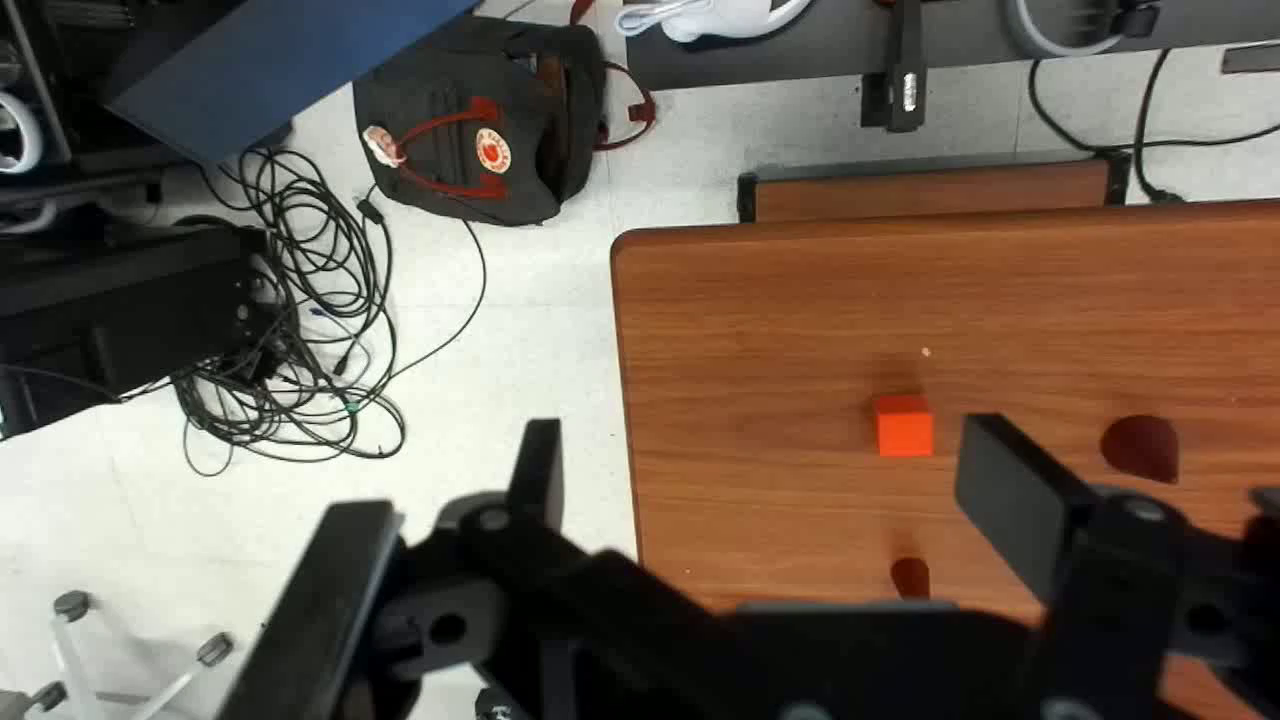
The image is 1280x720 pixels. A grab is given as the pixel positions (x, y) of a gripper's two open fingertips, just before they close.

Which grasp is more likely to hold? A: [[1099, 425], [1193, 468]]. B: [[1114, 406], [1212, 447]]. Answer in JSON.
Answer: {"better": "A", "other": "slips"}

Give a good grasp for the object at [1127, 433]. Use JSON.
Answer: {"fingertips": [[1100, 428], [1190, 468]]}

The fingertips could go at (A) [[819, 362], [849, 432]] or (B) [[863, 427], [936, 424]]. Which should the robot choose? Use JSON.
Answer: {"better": "B", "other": "misses"}

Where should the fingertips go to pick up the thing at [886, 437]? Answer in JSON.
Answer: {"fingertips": [[856, 418], [943, 416]]}

